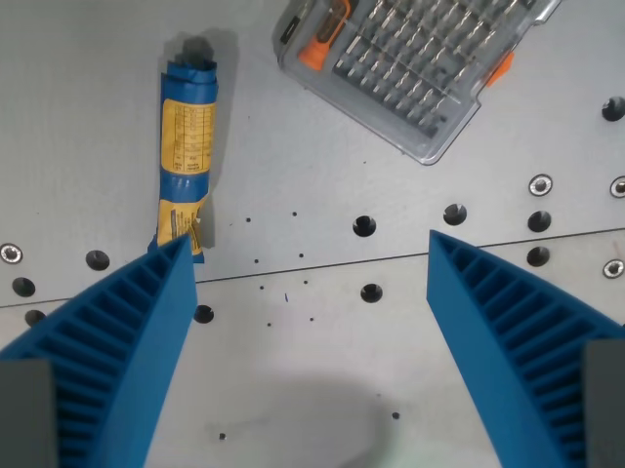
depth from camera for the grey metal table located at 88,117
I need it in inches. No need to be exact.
16

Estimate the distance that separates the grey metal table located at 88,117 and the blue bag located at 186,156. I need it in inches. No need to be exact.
3

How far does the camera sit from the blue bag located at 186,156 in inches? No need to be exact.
16

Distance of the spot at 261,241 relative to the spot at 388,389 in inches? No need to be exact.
7

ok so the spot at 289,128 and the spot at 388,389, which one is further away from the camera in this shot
spot at 388,389

